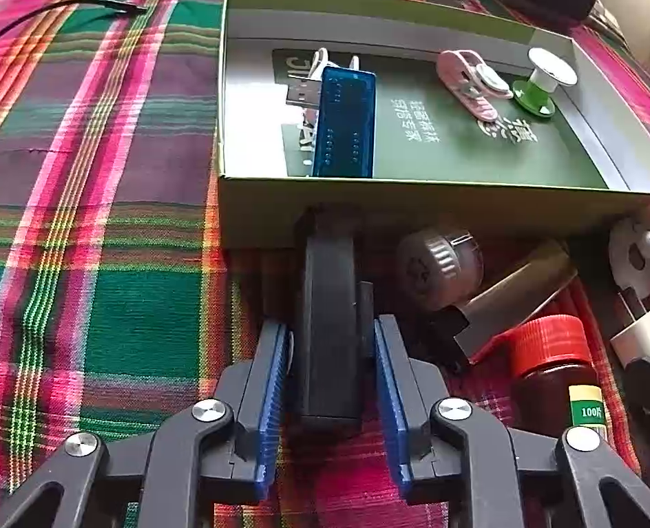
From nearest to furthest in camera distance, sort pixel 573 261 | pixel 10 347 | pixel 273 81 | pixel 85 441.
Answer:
1. pixel 85 441
2. pixel 10 347
3. pixel 573 261
4. pixel 273 81

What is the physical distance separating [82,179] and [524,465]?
0.174 metres

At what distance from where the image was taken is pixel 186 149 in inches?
6.53

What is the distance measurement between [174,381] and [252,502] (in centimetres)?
5.7

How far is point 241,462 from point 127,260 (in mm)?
89

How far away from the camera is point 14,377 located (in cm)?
10.6

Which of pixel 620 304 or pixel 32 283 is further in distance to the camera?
pixel 620 304

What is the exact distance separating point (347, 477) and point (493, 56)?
0.262m

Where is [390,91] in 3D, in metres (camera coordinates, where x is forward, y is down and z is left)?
(0.209, -0.090, -0.035)

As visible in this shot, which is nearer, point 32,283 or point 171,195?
point 32,283

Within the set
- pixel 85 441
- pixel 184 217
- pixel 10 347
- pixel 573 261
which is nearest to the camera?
pixel 85 441

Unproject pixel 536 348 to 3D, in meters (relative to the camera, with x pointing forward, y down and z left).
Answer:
(0.122, 0.028, -0.067)

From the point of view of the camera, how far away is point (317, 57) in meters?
0.188

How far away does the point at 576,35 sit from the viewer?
36.6 centimetres

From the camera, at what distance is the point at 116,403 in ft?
0.366

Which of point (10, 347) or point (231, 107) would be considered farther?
point (231, 107)

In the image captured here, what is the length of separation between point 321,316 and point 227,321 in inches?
1.44

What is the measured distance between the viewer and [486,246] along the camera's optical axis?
163 millimetres

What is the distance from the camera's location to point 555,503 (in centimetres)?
6.4

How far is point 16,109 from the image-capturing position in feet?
0.531

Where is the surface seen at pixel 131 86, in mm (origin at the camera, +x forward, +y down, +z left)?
(181, -86, 97)

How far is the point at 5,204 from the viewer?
136 millimetres

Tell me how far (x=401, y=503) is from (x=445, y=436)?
1.96 inches
